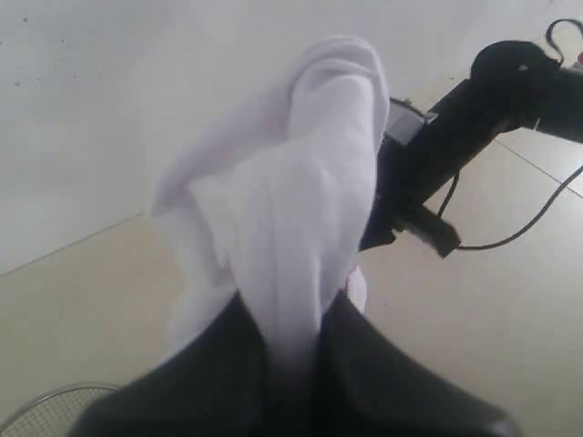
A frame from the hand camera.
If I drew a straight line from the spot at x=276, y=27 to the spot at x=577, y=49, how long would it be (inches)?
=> 40.2
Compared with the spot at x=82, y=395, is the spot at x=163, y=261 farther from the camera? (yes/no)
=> Yes.
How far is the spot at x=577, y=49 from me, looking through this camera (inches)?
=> 49.2
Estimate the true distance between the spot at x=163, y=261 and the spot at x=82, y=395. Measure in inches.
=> 7.9
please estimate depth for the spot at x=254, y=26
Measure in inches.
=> 24.6
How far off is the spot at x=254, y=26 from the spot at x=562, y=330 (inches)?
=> 24.2
